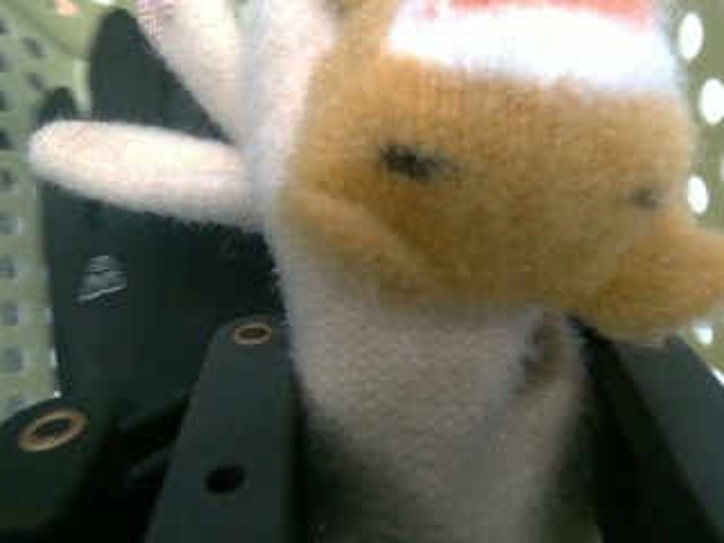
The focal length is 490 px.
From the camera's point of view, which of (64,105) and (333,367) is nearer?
(333,367)

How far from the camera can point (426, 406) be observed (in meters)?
0.063

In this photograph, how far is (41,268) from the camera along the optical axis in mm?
174

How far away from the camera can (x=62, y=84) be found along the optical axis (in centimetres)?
20.0

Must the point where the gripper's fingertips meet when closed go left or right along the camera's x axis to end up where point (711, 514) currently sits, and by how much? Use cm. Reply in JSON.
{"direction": "right", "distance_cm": 1.9}

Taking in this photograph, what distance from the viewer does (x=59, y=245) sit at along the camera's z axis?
16.8 centimetres

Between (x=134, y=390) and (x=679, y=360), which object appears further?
(x=134, y=390)

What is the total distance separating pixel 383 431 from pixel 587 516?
0.037 meters

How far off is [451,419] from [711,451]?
0.099 feet

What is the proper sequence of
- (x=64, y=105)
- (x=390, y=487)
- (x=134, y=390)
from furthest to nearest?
(x=64, y=105) → (x=134, y=390) → (x=390, y=487)

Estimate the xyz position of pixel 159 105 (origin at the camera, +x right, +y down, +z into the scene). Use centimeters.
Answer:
(-6.7, -5.6, 16.8)

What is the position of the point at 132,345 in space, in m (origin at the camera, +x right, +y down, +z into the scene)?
(-0.070, 0.022, 0.153)

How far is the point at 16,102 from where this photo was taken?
0.591 ft

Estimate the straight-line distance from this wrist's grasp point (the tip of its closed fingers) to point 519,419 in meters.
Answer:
0.048

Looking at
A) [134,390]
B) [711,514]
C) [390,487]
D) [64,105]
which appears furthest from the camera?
[64,105]

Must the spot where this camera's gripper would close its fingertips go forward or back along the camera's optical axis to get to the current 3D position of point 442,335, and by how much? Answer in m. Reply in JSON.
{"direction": "back", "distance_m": 0.050}

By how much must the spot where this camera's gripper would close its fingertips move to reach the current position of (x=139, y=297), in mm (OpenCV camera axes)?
(-86, 6, 46)

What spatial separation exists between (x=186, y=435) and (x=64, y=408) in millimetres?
18

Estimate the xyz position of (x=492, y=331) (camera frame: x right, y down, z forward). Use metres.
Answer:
(0.016, 0.008, 0.061)

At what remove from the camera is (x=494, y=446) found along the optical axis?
67 mm

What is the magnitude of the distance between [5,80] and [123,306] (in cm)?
9.5

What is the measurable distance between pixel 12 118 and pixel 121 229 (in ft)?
0.201

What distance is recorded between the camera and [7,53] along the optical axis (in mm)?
182

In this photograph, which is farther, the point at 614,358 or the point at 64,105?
the point at 64,105

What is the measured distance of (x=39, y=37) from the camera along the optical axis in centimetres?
19.6

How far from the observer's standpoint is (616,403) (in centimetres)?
6.8

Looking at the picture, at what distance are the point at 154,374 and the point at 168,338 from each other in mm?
11
